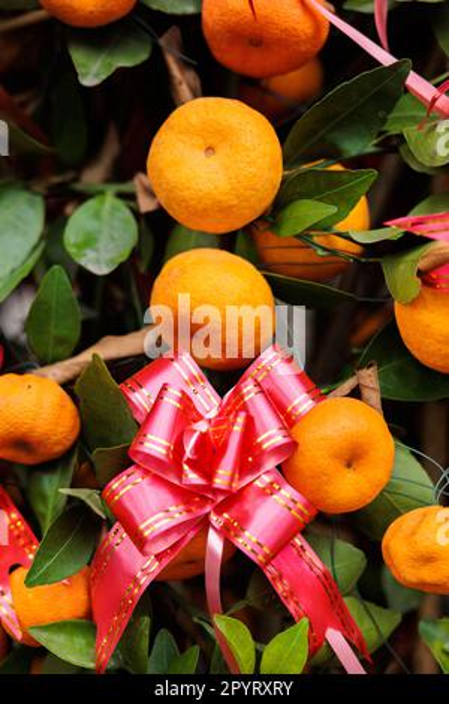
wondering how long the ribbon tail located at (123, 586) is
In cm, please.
6.8
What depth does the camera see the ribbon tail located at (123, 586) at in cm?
59.1
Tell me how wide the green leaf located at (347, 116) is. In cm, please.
2.6
